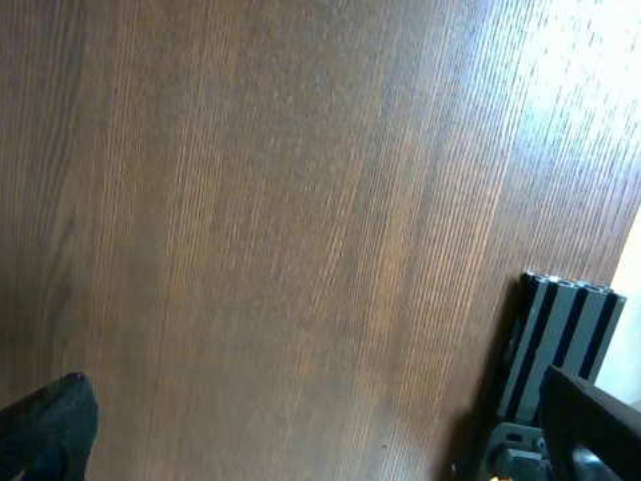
How far to the side of the end effector does the black metal frame post at pixel (558,349) lie (m)? Digits only. Positive means left.

-0.18

How far is the black metal frame post at pixel (558,349) in front of your fingers, counting only the gripper's forward direction (m)? Digits only.

0.17

